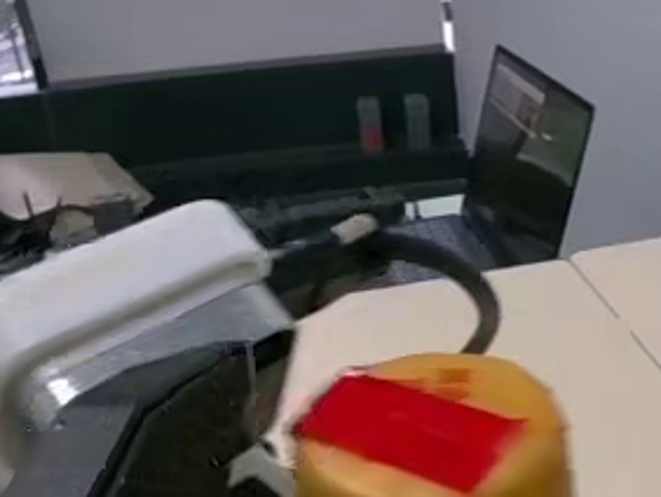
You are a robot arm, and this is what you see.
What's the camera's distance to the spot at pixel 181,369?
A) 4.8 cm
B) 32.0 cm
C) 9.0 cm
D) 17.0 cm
C)
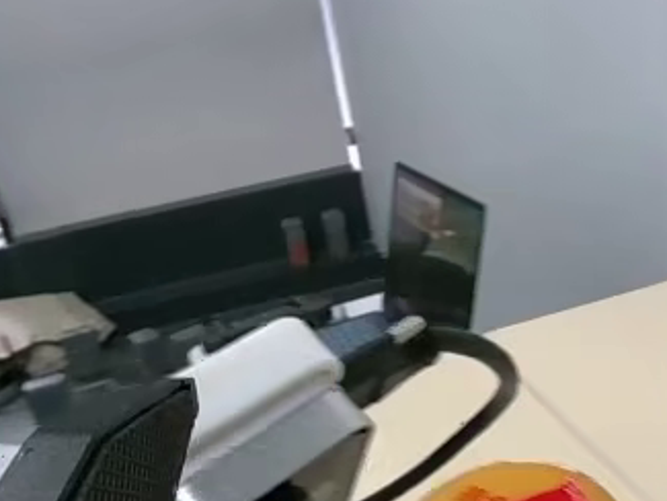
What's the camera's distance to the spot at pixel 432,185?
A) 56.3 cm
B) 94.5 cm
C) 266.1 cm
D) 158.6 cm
B)
